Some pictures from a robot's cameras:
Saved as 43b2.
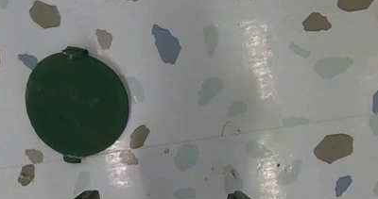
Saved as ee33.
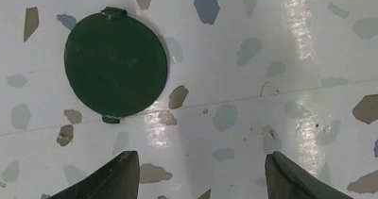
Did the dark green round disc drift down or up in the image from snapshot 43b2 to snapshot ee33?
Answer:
Up.
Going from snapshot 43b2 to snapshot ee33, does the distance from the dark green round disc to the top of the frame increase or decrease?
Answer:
Decrease.
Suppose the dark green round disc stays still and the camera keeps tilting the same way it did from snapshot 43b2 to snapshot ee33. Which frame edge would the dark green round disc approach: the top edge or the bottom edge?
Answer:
The top edge.
